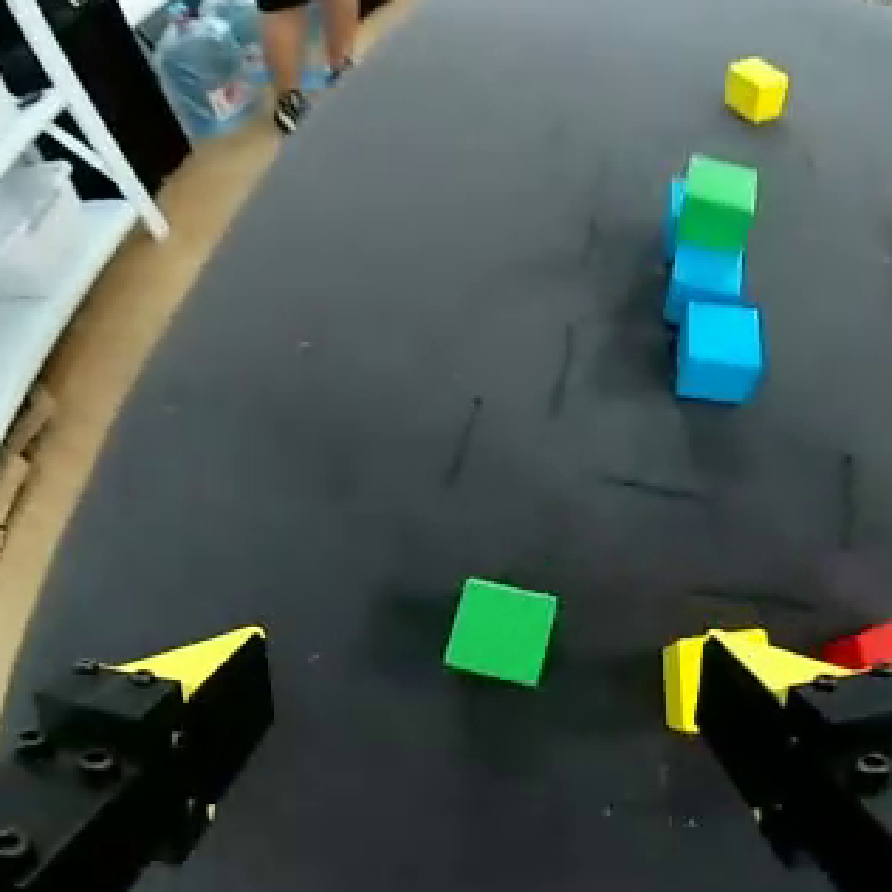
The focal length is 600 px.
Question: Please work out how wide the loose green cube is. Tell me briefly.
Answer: About 31 millimetres across.

